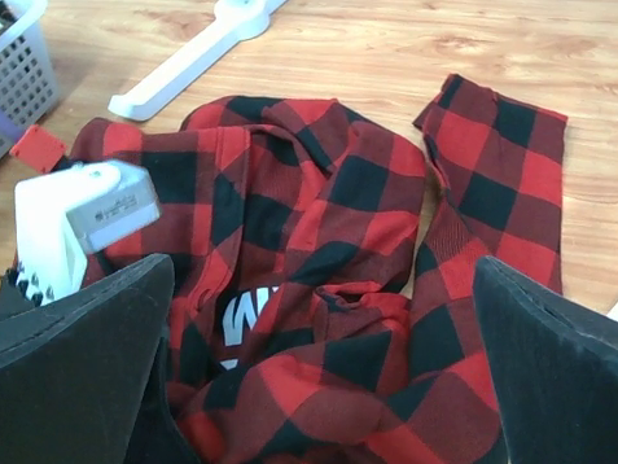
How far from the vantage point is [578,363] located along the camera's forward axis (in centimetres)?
8.4

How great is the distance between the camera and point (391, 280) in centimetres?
35.0

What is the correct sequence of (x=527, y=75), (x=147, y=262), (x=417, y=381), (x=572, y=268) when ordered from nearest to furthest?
1. (x=147, y=262)
2. (x=417, y=381)
3. (x=572, y=268)
4. (x=527, y=75)

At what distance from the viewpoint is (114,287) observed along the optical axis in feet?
0.397

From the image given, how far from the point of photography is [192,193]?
0.375 m

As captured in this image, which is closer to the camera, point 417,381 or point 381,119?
point 417,381

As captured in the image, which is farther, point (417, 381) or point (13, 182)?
point (13, 182)

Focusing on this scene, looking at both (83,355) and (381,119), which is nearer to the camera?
(83,355)

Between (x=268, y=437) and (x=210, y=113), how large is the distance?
0.978ft

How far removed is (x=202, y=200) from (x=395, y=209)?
14.3 centimetres

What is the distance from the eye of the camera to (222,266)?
0.359m

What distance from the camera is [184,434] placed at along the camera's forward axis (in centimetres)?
27.7

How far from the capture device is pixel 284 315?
0.344 meters

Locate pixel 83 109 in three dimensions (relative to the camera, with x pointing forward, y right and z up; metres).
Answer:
(0.542, -0.239, 0.130)

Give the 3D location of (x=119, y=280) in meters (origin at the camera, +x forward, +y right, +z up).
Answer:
(0.126, -0.046, -0.012)

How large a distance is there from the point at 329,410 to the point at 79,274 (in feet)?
0.433

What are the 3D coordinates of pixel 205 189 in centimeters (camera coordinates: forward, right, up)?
(37.6, -7.6, 3.1)

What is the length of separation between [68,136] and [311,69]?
0.258 metres

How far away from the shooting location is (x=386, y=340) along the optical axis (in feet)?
0.969

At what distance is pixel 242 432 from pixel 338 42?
41.4 cm

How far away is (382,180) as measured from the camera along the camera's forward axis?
1.210ft

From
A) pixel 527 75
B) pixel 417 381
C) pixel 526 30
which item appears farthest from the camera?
pixel 526 30
